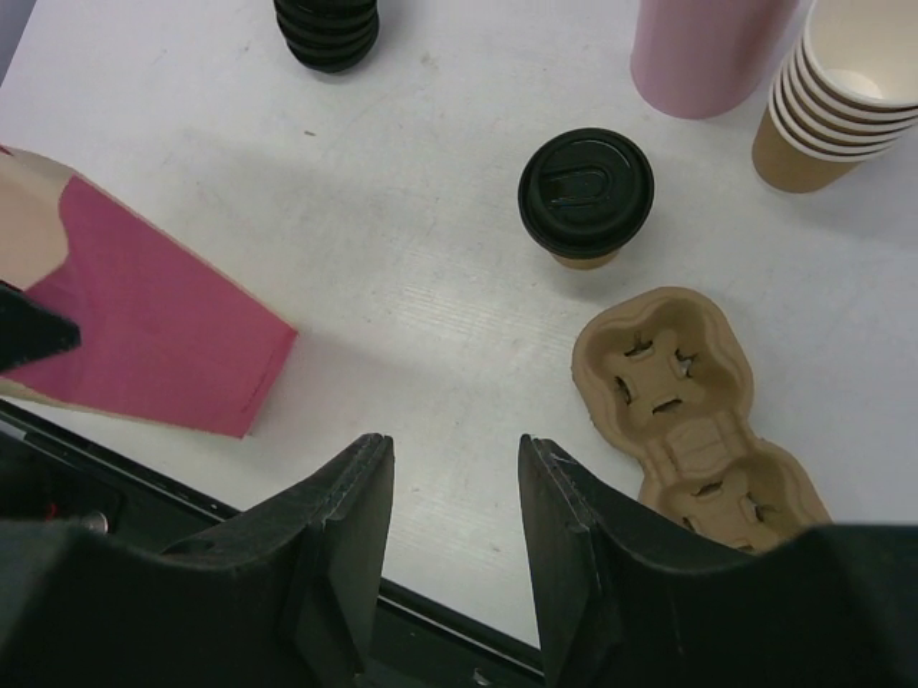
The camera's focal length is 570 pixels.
In which horizontal direction must the pink cup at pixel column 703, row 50 be translated to be centred in the frame?
Answer:
left
To line up with the black lid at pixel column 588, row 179, does the gripper go right or left?
Answer:
right
The black lid remains still. In the picture, must the pink cup travel down or up to get to it?
Answer:
down
Is 310 mm forward too short, in the sense that the gripper's fingertips would stop short of the black lid? Answer yes or no.
Answer:
No
